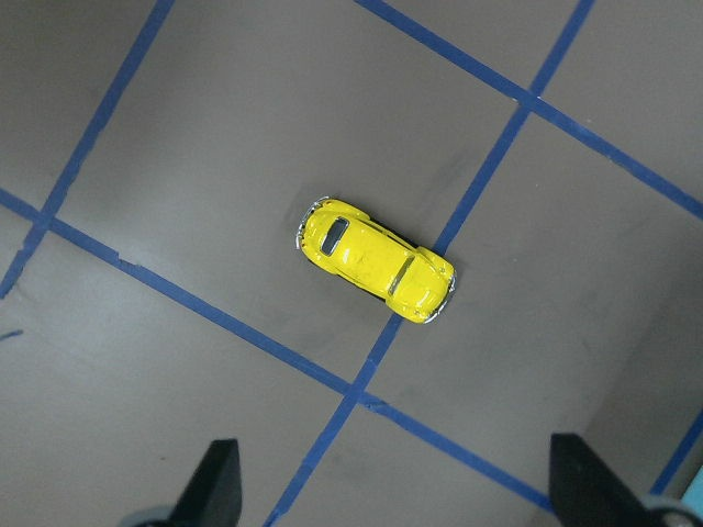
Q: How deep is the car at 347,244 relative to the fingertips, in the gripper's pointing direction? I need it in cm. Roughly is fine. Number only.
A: 17
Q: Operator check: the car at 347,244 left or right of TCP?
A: left
